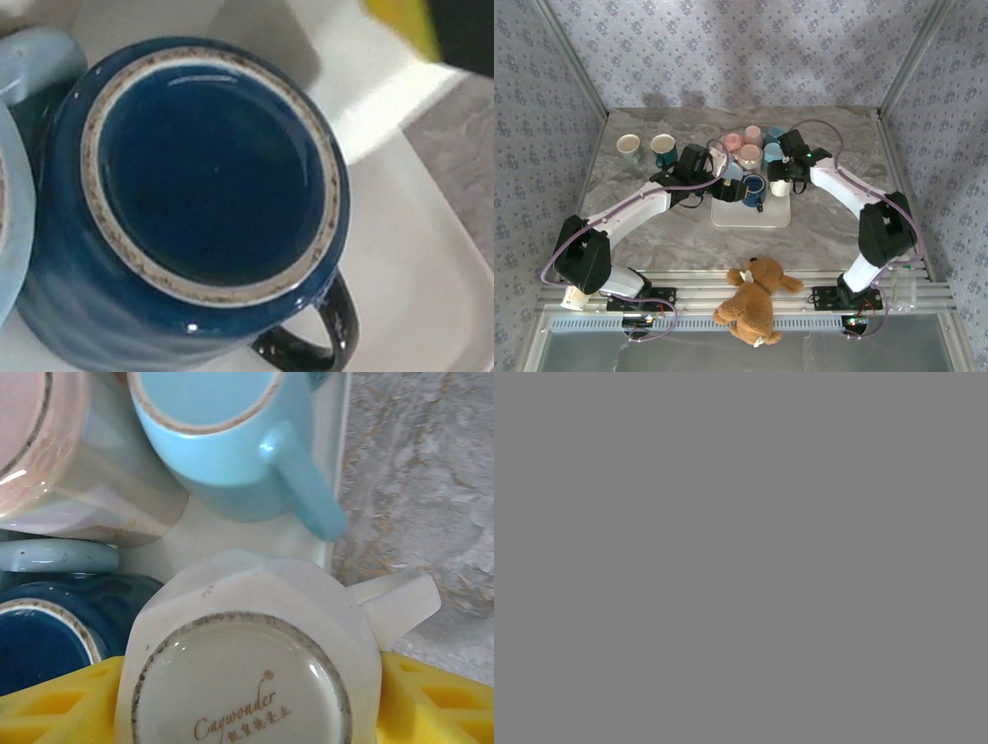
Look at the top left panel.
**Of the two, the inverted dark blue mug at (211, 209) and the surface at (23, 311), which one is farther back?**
surface at (23, 311)

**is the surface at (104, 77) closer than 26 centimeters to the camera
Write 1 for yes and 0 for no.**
1

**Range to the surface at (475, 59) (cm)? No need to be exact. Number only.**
15

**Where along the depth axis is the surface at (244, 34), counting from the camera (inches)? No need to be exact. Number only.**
9

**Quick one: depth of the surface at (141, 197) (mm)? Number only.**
169

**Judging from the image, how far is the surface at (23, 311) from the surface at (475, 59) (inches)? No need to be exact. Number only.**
6

